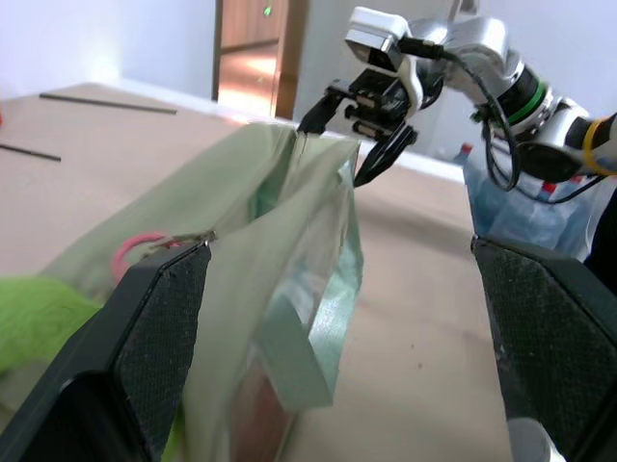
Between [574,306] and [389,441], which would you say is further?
[389,441]

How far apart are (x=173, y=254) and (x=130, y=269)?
1.0cm

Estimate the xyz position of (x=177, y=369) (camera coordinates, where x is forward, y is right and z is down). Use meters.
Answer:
(0.076, -0.027, 0.027)

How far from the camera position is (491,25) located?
35.3cm

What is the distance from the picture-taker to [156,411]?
0.219 feet

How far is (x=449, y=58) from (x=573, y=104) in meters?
0.175

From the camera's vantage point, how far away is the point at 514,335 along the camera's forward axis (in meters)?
0.084

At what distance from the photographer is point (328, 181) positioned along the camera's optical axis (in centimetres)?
21.9

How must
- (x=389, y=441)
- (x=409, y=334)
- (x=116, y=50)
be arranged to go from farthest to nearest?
(x=116, y=50), (x=409, y=334), (x=389, y=441)

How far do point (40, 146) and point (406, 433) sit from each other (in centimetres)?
53.9

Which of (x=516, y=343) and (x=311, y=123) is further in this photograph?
(x=311, y=123)

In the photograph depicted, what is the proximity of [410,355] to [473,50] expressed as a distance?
28.1 centimetres

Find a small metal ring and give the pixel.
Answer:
(198, 237)

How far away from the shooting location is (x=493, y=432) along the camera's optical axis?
0.856 ft

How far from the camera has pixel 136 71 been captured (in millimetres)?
878

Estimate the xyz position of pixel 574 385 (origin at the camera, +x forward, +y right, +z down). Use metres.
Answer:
(0.065, 0.046, 0.027)

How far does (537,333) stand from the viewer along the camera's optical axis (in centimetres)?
7.5

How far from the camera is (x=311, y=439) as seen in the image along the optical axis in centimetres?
23.2
